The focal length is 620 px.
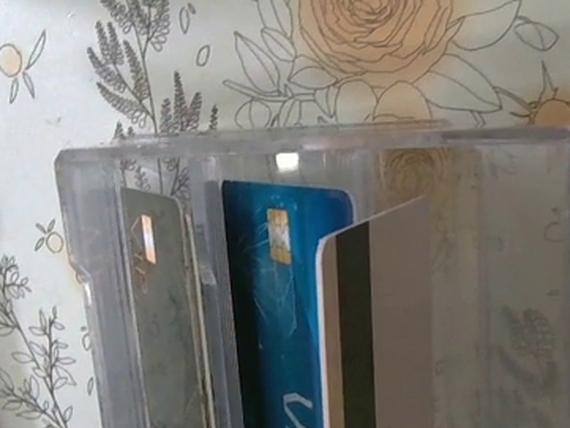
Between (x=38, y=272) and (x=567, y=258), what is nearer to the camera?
(x=567, y=258)

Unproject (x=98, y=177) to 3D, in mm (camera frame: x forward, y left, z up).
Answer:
(180, 51, 10)

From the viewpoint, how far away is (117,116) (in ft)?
0.583

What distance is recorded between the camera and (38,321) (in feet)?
0.644

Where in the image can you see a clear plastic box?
(520, 261)

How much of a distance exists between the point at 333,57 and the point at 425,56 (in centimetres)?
2.3

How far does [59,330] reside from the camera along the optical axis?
19.5 cm

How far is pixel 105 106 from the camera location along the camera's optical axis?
17.9cm

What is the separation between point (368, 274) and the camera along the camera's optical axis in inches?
3.14

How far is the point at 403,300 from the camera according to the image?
8.5 cm

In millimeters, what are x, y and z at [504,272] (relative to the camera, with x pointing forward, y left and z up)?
(145, -54, -14)

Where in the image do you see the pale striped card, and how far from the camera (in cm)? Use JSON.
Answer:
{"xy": [378, 403], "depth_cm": 8.2}

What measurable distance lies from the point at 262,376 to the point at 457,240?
5.6cm

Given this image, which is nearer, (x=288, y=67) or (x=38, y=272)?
(x=288, y=67)

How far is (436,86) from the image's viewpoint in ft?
0.490

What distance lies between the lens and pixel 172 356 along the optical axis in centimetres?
13.8

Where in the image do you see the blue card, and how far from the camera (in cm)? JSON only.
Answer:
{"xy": [278, 322], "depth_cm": 12.8}

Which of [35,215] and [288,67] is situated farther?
[35,215]

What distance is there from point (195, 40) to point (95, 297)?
0.079m
